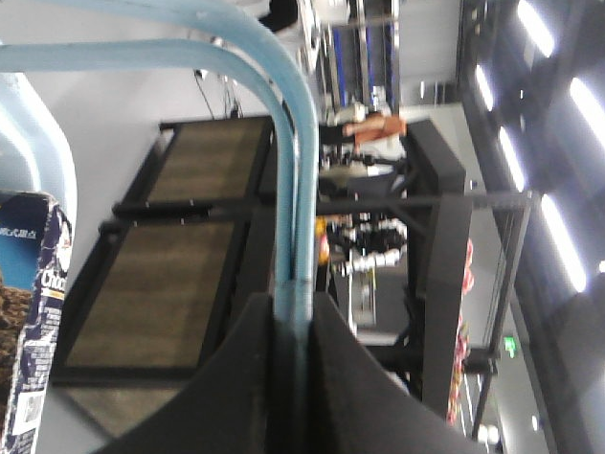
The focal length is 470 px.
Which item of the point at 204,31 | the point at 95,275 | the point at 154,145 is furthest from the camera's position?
the point at 154,145

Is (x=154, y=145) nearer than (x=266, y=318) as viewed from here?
No

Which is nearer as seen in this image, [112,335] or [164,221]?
[112,335]

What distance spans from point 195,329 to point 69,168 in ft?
4.307

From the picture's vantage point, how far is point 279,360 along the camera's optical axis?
9.4 centimetres

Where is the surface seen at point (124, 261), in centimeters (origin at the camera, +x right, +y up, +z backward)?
(-66.0, -12.6, -176.8)

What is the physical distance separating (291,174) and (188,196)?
1956 mm

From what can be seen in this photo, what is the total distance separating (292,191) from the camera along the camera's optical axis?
0.121 meters

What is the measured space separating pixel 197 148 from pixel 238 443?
2.279 m

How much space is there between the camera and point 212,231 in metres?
1.807

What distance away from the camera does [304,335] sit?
97 millimetres

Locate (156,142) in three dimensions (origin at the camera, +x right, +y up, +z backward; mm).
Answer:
(-752, 439, -2425)

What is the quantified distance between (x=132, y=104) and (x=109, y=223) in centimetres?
61.9

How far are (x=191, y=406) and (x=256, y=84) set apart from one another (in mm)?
86

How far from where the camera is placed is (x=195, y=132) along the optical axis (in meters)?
2.347

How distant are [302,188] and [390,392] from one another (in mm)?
61

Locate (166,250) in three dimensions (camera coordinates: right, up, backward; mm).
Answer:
(-509, -87, -1771)

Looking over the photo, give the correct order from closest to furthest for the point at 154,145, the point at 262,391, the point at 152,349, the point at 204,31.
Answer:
1. the point at 262,391
2. the point at 204,31
3. the point at 152,349
4. the point at 154,145

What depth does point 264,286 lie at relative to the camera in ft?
4.993

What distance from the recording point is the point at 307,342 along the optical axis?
0.316 feet

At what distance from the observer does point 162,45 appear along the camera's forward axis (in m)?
0.127

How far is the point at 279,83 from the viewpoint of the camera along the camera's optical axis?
0.378 ft
